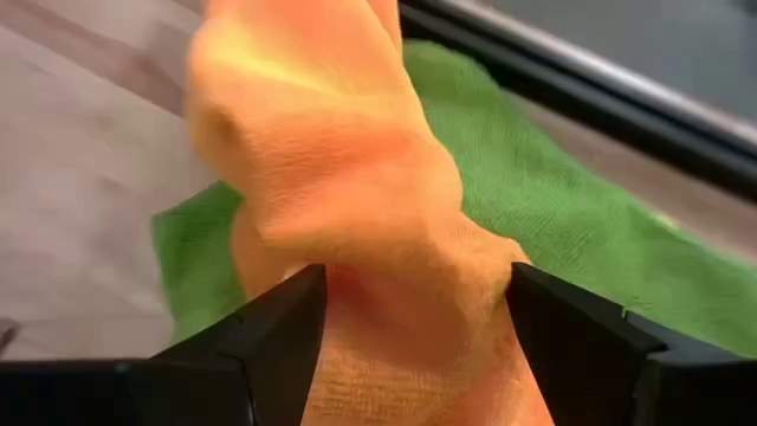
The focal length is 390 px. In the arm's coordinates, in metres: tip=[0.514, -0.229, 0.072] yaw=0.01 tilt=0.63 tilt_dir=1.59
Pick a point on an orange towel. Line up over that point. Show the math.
Orange towel: at (355, 201)
Going straight down, the gripper lands at: (421, 280)
Error right in the image ≈ -0.019 m
Error up in the image ≈ 0.022 m
Image right, in the arm's axes = (cos(yaw), sin(yaw)) = (cos(0.01), sin(0.01)) = (1.000, 0.010)
Image up, in the arm's axes = (-sin(yaw), cos(yaw)) = (-0.010, 1.000)
Move = error right × image right + error up × image up = -0.019 × (1.000, 0.010) + 0.022 × (-0.010, 1.000) = (-0.019, 0.022) m
Target = tip + move = (0.514, -0.229) + (-0.019, 0.022) = (0.495, -0.207) m
Length of the move = √((-0.019)² + 0.022²) = 0.029 m
Lined up already (within 0.02 m)? 0.029 ≥ 0.02, so no
